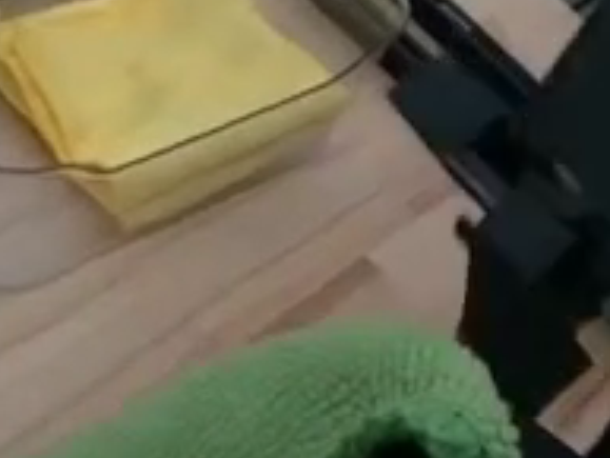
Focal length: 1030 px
Operator: Please report the distance between the lens and the spot at pixel (339, 251). (Unit: centimetres) Return JSON.
Robot: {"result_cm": 56.9}
Operator: For this image, determine the depth of the spot at pixel (112, 168). (Unit: centimetres) Return JSON.
Robot: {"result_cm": 53.2}
Operator: Which one is deeper in the image, the spot at pixel (418, 58) or the spot at pixel (52, 244)? Return JSON.
Robot: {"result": "spot at pixel (418, 58)"}
